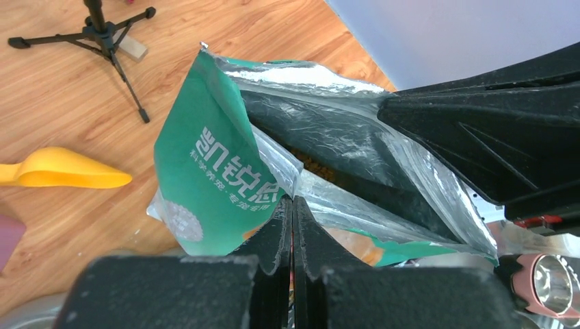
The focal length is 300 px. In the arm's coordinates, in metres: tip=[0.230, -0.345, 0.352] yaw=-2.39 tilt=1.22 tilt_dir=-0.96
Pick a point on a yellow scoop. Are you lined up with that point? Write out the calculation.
Yellow scoop: at (55, 167)
Going straight down, the gripper lands at: (211, 239)
Offset right in the picture ≈ -0.193 m
Offset up in the picture ≈ 0.071 m
Picture right, in the arm's axes = (cos(yaw), sin(yaw)) = (cos(-2.39), sin(-2.39)) = (-0.731, -0.683)
Picture up, in the arm's axes = (-sin(yaw), cos(yaw)) = (0.683, -0.731)
Move = offset right · picture right + offset up · picture up = -0.193 · (-0.731, -0.683) + 0.071 · (0.683, -0.731) = (0.190, 0.080) m
Target = tip + move = (0.230, -0.345) + (0.190, 0.080) = (0.420, -0.265) m
Distance to move = √(0.190² + 0.080²) = 0.206 m
Lined up (within 0.02 m)? 0.206 ≥ 0.02, so no
